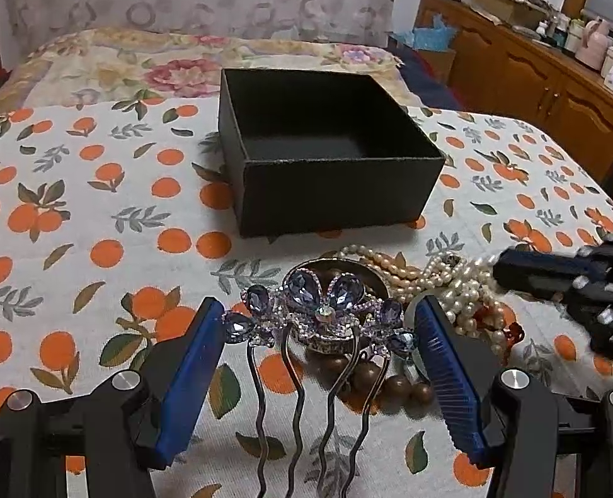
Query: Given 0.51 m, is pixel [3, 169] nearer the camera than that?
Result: Yes
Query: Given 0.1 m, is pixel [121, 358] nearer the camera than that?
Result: No
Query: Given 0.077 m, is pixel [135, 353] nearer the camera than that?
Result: No
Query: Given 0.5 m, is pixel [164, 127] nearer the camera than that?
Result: Yes
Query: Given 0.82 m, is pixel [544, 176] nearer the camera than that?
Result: Yes
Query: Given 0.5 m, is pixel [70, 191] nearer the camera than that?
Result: Yes
